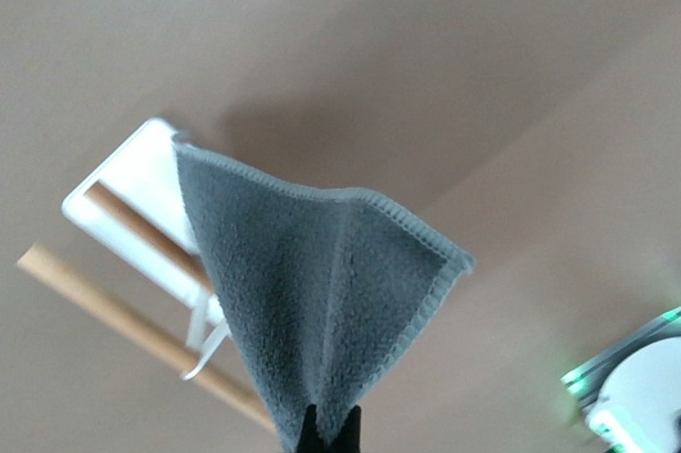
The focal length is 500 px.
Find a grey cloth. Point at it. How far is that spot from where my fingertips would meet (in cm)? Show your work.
Where the fingertips would meet: pixel (332, 433), depth ≈ 16.4 cm
Grey cloth: pixel (329, 277), depth ≈ 18.1 cm
Forward = object depth - fingertip depth = 18.1 - 16.4 = 1.7 cm
Right of the fingertips ≈ -0.2 cm
Down from the fingertips ≈ -5.0 cm
Total distance = √(forward² + right² + down²) = √(1.7² + (-0.2)² + (-5.0)²) = 5.3 cm
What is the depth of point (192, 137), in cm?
38.3
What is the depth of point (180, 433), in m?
0.52
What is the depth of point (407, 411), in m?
0.57
